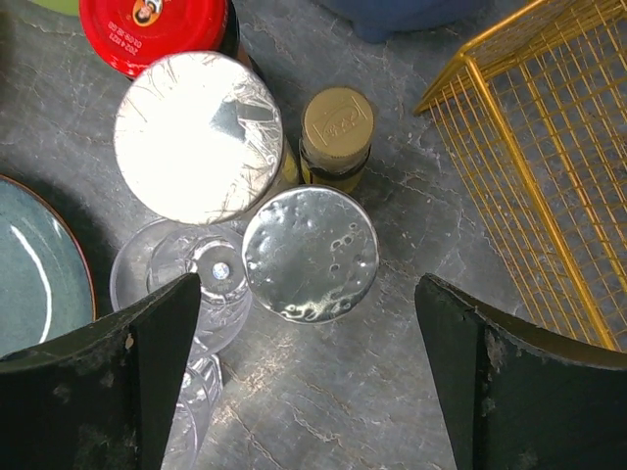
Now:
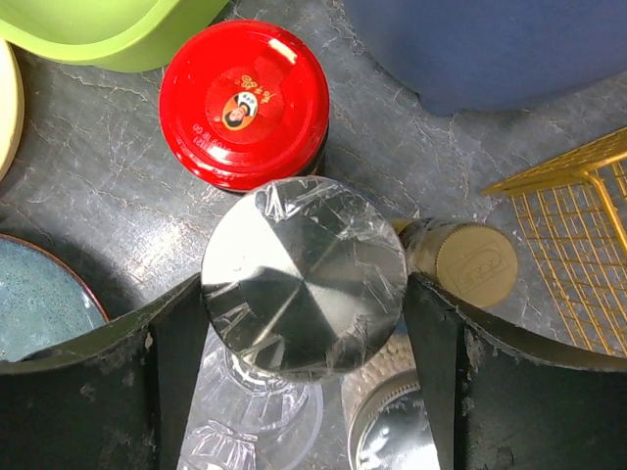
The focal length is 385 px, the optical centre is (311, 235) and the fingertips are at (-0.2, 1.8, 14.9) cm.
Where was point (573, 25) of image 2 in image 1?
out of view
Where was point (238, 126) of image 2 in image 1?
[147, 22]
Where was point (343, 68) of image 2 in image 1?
[281, 3]
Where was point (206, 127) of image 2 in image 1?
[119, 24]
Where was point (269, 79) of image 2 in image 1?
out of view
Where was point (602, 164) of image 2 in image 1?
[472, 43]
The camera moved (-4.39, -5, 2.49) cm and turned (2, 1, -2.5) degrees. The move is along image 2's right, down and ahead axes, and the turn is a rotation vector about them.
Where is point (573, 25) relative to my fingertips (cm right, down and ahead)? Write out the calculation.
Match in image 1: out of view, so can't triangulate
Depth ~ 13.1 cm
Right of the camera ~ 9.0 cm
Down from the camera ~ -7.3 cm
From the fingertips = (right, down, depth) - fingertips = (9.0, -7.3, 13.1) - (-0.2, 1.8, 14.9) = (9.2, -9.1, -1.8) cm
Between the fingers? no
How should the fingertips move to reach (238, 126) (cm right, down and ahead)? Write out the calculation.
Match in image 1: (147, 22)
Lens distortion: small
Without the rotation = (147, 22) rotated by (-2, -1, 2.5) degrees = (151, 31)
Shift in y = 31 - 126 = -95 px
Pixels from centre = 31 - 235 = -204 px
Depth = (focal length * move down - pixels from centre * move ahead) / shift = (385 * (-5) - (-204) * 2.49) / (-95) = (-1925 - (-507.96)) / (-95) = -1417.04 / (-95) = 14.9 cm
Right of the camera = (x - centre x) * depth / focal length = (238 - 311) * 14.9 / 385 = -2.8 cm
Down from the camera = (y - centre y) * depth / focal length = (126 - 235) * 14.9 / 385 = -4.2 cm
From the fingertips = (right, down, depth) - fingertips = (-2.8, -4.2, 14.9) - (-0.2, 1.8, 14.9) = (-2.6, -6.0, 0.0) cm
Between the fingers? no
